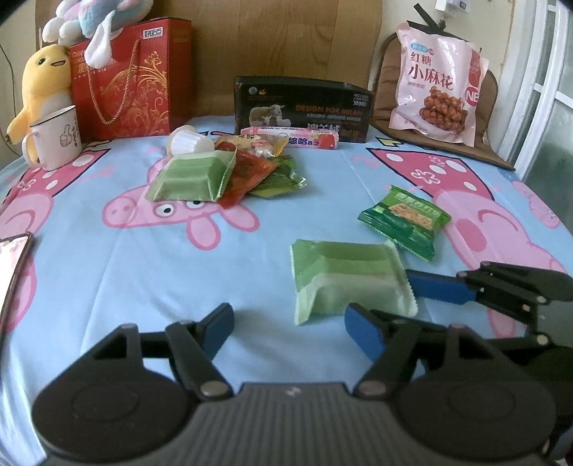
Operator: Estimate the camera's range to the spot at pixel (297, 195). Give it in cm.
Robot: about 25.2 cm
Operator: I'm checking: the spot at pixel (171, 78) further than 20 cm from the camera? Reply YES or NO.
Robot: YES
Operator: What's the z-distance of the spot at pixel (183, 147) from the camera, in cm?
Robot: about 25.1 cm
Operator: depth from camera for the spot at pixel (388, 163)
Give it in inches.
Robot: about 13.1 in
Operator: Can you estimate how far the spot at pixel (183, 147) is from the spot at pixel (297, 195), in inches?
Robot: about 5.2 in
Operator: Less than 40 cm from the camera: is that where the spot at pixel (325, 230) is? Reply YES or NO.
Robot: YES
